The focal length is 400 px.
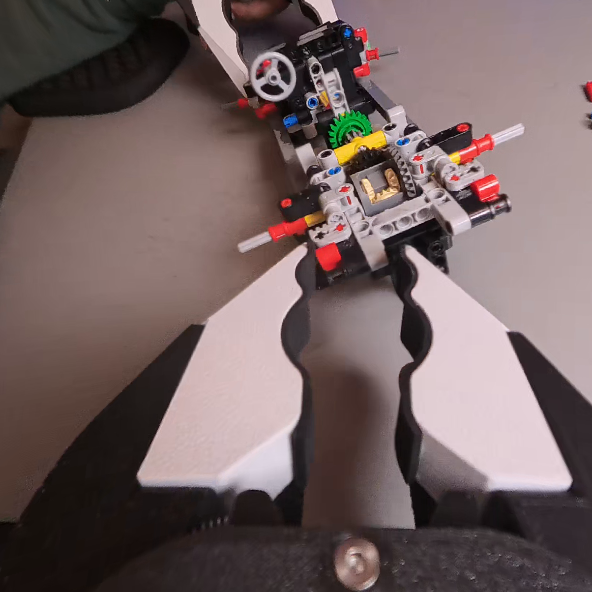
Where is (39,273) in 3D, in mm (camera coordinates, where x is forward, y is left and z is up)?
(303, 169, 17)

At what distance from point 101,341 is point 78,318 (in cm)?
2.9

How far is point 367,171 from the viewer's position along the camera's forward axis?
0.549 feet

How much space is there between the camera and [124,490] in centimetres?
6.7

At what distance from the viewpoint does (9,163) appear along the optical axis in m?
0.41

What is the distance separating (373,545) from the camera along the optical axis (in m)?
0.05

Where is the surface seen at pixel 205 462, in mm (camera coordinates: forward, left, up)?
(69, 14, -27)

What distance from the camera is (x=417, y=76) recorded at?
0.27 metres

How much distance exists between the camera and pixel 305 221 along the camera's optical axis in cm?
16.8

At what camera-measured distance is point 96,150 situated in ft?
1.18

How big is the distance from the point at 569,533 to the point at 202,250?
23.7 cm

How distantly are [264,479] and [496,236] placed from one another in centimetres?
17.5

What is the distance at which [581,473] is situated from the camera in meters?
0.06

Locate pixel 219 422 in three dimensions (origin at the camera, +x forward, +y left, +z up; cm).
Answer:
(7.5, 1.3, -2.3)

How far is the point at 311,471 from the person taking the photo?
17.2 cm
